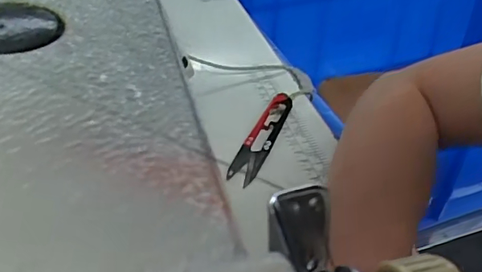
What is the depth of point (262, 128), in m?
0.402
